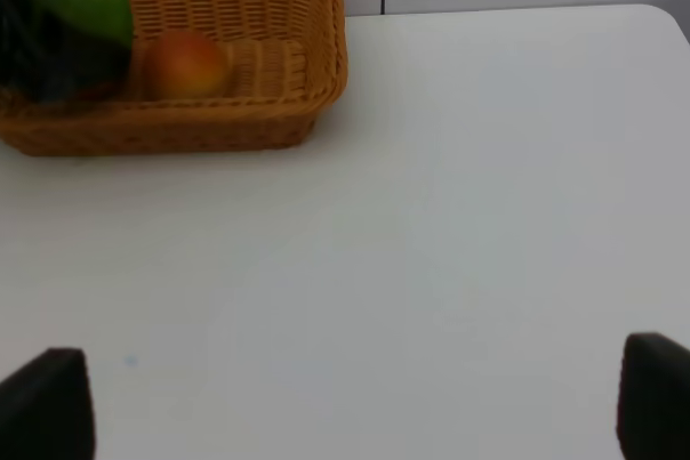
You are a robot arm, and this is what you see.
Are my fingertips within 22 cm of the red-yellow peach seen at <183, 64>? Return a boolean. false
